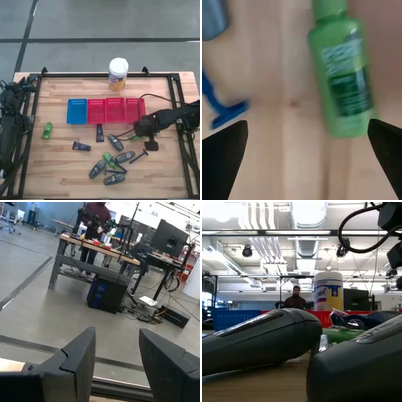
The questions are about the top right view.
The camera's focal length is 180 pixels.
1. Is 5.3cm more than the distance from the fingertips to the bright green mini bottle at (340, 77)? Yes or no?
Yes
